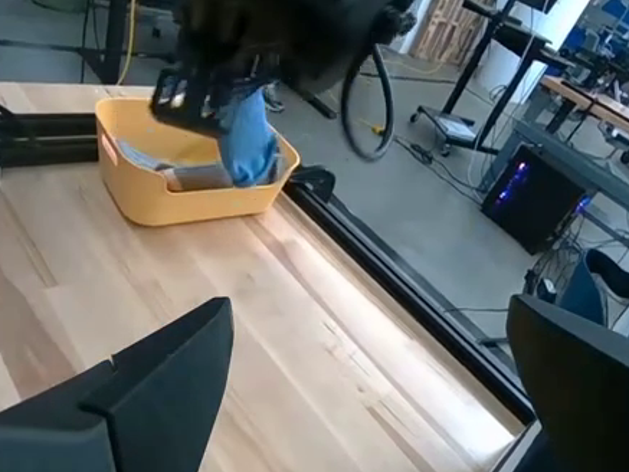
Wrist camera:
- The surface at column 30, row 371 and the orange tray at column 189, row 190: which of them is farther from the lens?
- The orange tray at column 189, row 190.
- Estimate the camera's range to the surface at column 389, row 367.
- About 464 mm.
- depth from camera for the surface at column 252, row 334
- About 436 mm.
